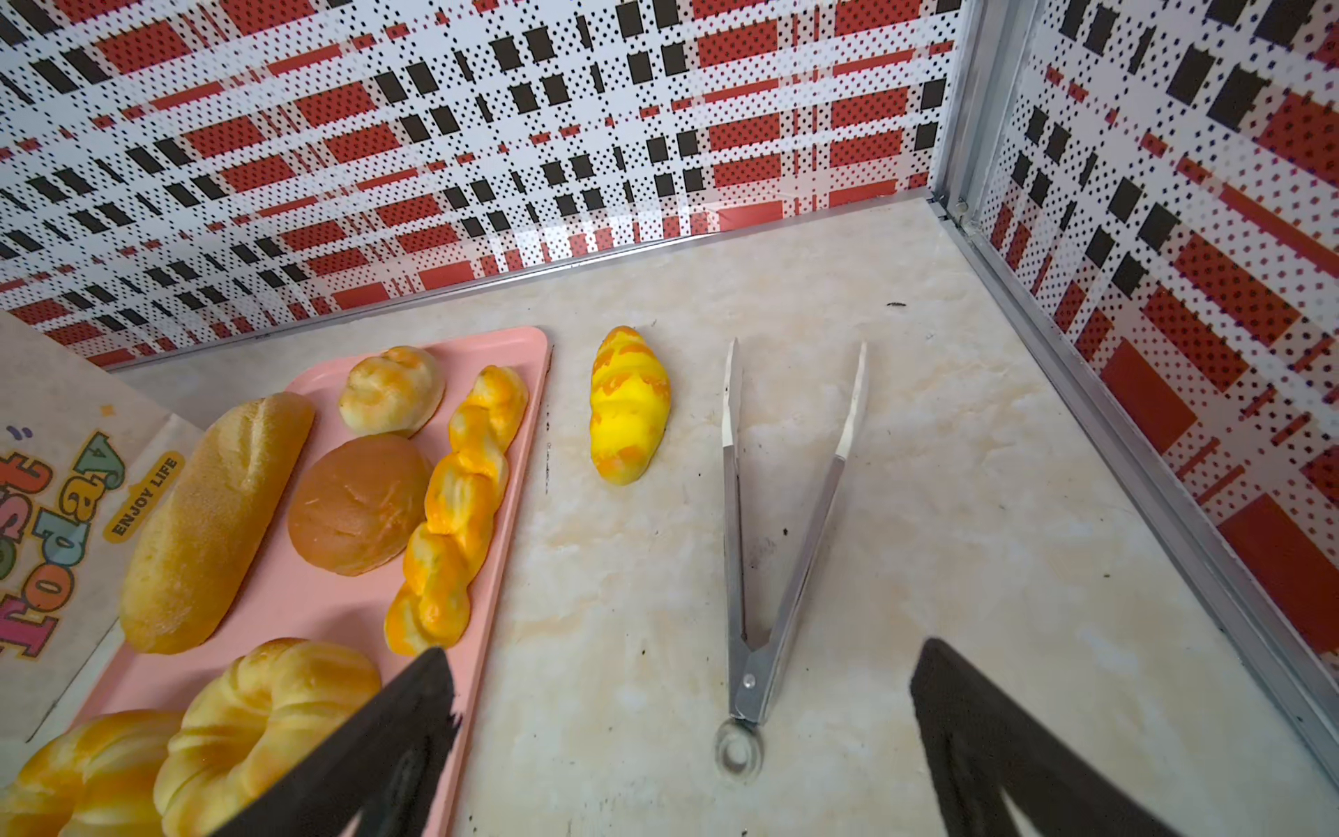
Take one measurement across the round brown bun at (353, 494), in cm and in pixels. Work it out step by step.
True size: about 8.3 cm
Opposite edges: (325, 454), (395, 554)
Size in pixels = sqrt((395 - 325)^2 + (554 - 454)^2) = 122 px
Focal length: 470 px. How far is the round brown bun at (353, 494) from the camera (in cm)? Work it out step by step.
Distance from the camera = focal length * true size / size in pixels = 470 * 8.3 / 122 = 32.0 cm
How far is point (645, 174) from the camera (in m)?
0.481
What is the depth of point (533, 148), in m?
0.461
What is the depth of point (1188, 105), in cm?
25.8
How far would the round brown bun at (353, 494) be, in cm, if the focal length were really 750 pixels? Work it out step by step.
Distance from the camera = focal length * true size / size in pixels = 750 * 8.3 / 122 = 51.0 cm
